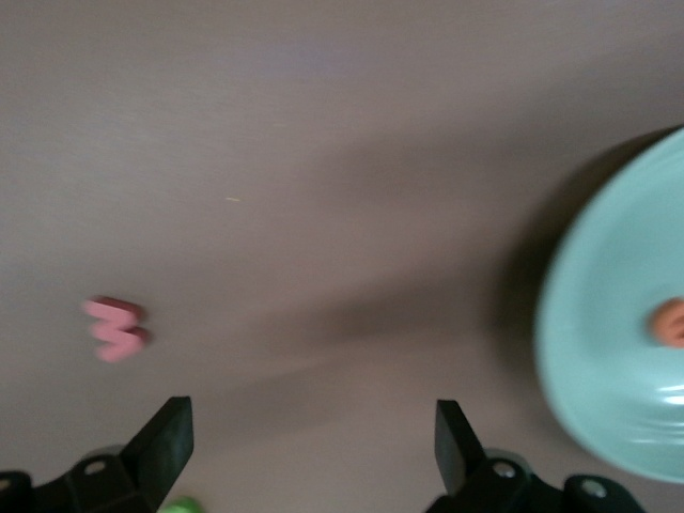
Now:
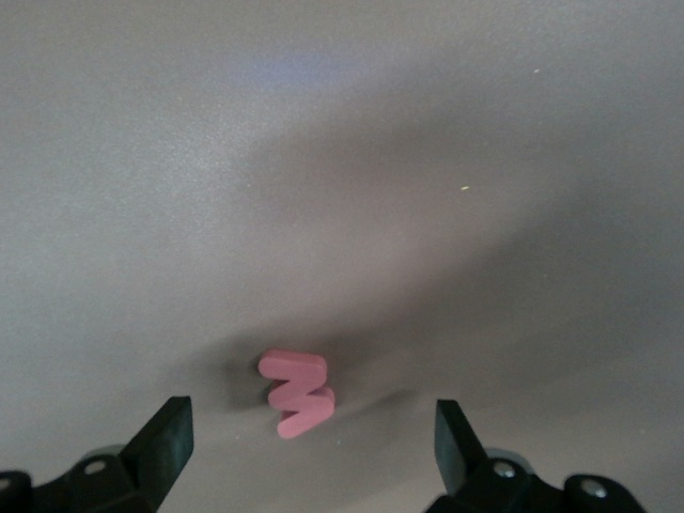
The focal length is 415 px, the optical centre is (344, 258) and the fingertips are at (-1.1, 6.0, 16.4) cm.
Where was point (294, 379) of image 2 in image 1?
[110, 319]
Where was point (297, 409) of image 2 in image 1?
[113, 341]
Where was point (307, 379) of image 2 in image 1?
[119, 320]
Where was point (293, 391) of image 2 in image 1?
[109, 327]
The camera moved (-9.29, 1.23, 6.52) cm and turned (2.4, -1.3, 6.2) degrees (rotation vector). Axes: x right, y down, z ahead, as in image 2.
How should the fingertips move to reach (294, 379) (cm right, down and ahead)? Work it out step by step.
In image 1: (110, 319)
Lens distortion: small
With the camera's turn undone = (110, 319) rotated by (-2.4, 1.3, -6.2) degrees = (129, 360)
Shift in x = 129 - 294 = -165 px
Pixels from centre = 129 - 344 = -215 px
Depth = (focal length * move right - pixels from centre * move ahead) / shift = (415 * (-9.29) - (-215) * 6.52) / (-165) = (-3855.35 - (-1401.8)) / (-165) = -2453.55 / (-165) = 14.9 cm
Right of the camera = (x - centre x) * depth / focal length = (294 - 344) * 14.9 / 415 = -1.8 cm
Down from the camera = (y - centre y) * depth / focal length = (379 - 258) * 14.9 / 415 = 4.3 cm
From the fingertips = (right, down, depth) - fingertips = (-1.8, 4.3, 14.9) - (-1.1, 6.0, 16.4) = (-0.7, -1.7, -1.5) cm
Would the fingertips close on that exact spot? maybe
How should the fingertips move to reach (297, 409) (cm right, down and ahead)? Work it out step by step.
In image 1: (113, 341)
Lens distortion: small
With the camera's turn undone = (113, 341) rotated by (-2.4, 1.3, -6.2) degrees = (134, 382)
Shift in x = 134 - 297 = -163 px
Pixels from centre = 134 - 344 = -210 px
Depth = (focal length * move right - pixels from centre * move ahead) / shift = (415 * (-9.29) - (-210) * 6.52) / (-163) = (-3855.35 - (-1369.2)) / (-163) = -2486.15 / (-163) = 15.3 cm
Right of the camera = (x - centre x) * depth / focal length = (297 - 344) * 15.3 / 415 = -1.7 cm
Down from the camera = (y - centre y) * depth / focal length = (409 - 258) * 15.3 / 415 = 5.6 cm
From the fingertips = (right, down, depth) - fingertips = (-1.7, 5.6, 15.3) - (-1.1, 6.0, 16.4) = (-0.6, -0.4, -1.1) cm
Would the fingertips close on that exact spot? yes
